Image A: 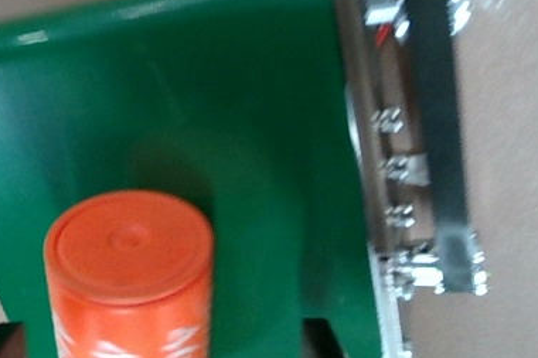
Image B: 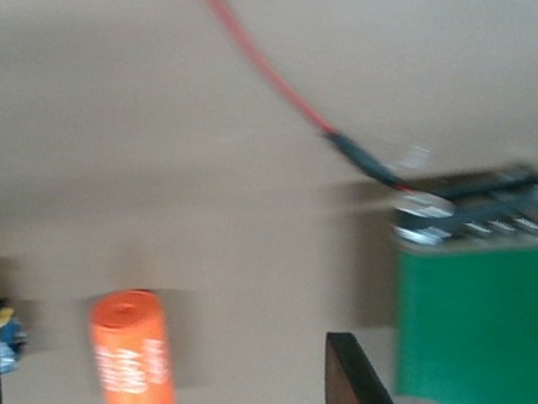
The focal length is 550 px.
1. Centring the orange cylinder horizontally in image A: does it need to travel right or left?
right
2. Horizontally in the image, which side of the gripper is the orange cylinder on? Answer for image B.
left
